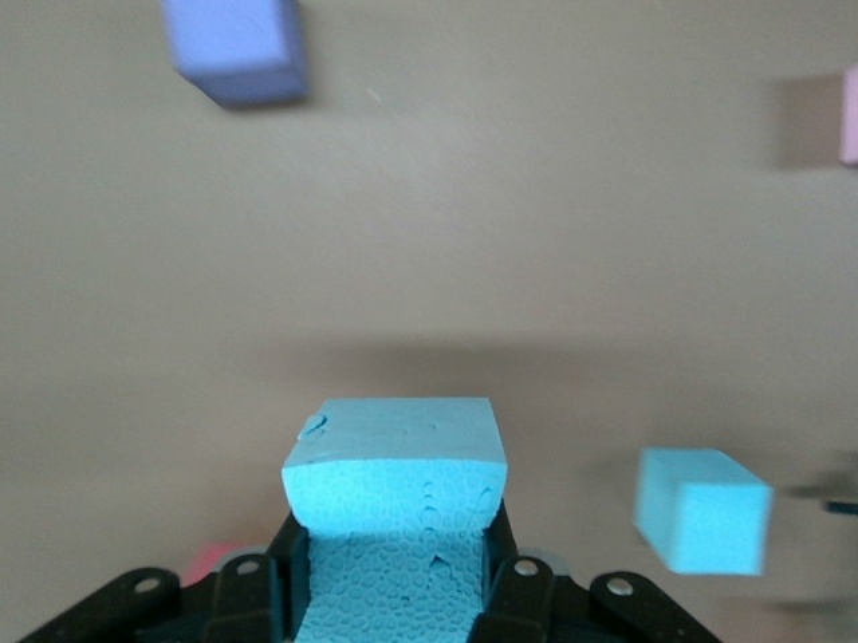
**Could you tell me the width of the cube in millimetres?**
89 mm

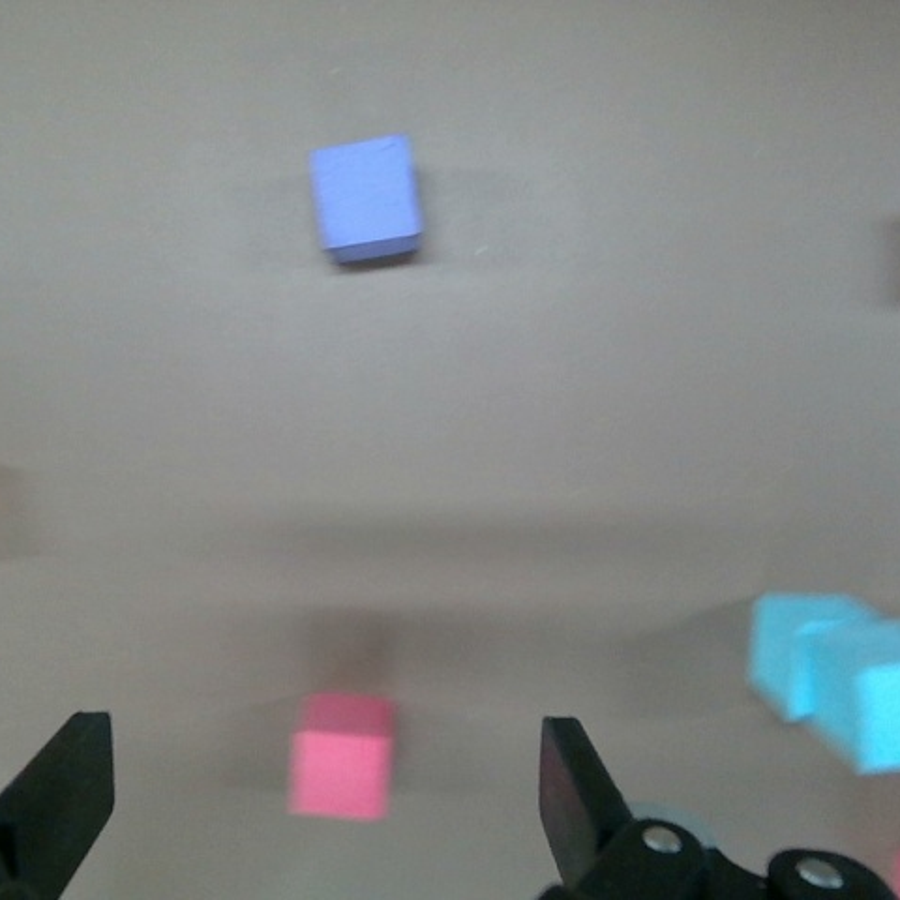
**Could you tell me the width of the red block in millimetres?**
67 mm

